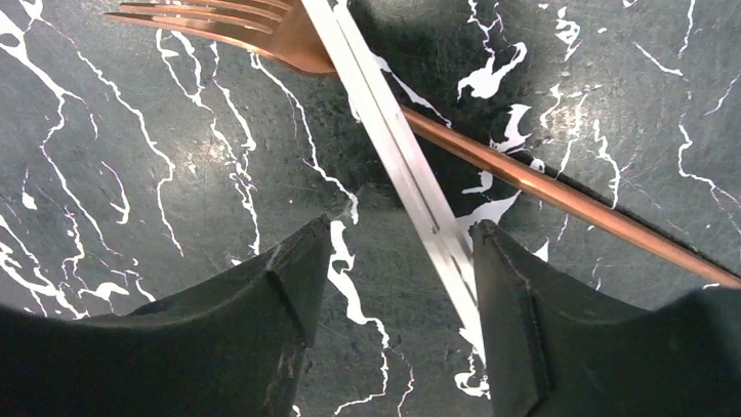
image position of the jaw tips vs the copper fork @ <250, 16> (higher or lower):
lower
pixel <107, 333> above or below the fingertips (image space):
below
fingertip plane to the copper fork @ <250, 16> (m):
0.025
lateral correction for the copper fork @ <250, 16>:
left
